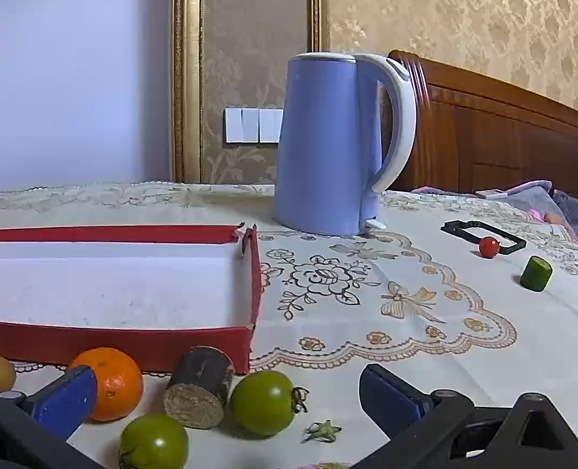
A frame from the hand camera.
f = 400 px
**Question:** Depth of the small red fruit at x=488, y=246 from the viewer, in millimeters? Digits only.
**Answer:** 470

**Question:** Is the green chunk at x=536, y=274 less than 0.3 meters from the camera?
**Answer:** no

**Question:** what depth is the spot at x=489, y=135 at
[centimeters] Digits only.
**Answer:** 121.2

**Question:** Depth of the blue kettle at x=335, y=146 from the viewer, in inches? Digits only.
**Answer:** 18.9

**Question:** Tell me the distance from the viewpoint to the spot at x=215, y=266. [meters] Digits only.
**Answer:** 0.384

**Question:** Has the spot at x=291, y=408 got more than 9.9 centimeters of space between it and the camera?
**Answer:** yes

